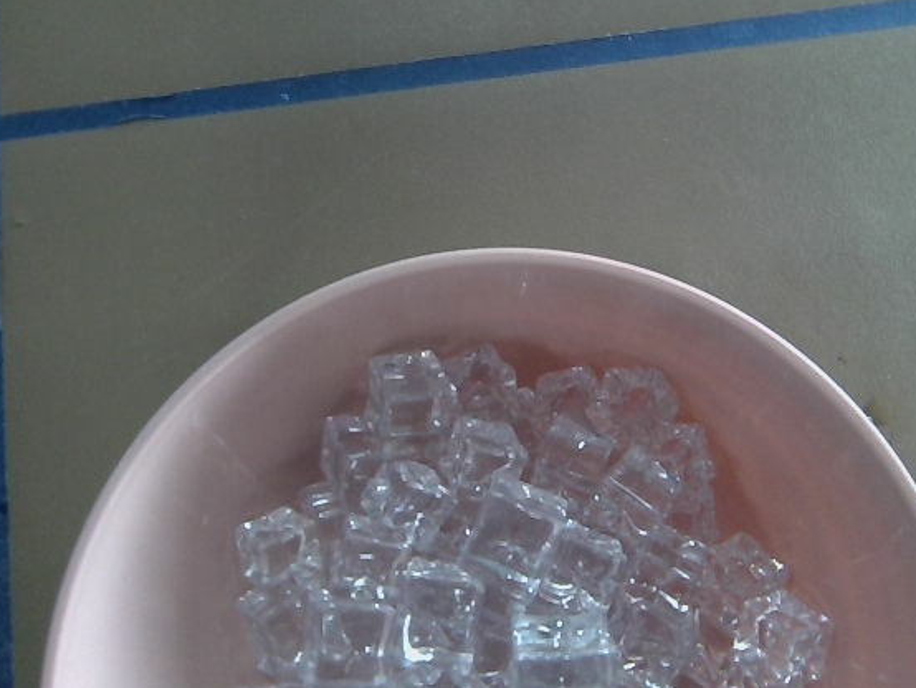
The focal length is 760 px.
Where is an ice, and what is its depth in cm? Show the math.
Position in the image: (440, 597)
Endpoints: (430, 662), (443, 562)
Apparent span = √((443 − 430)² + (662 − 562)²) = 101 px
True span ≈ 2.7 cm
Distance from the camera = focal length × true span ÷ apparent span = 760 × 2.7 ÷ 101 = 20.3 cm
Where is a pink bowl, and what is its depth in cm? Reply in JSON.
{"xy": [146, 644], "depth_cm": 19.7}
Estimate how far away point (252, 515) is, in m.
0.225
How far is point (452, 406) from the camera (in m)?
0.225
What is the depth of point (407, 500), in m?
0.222
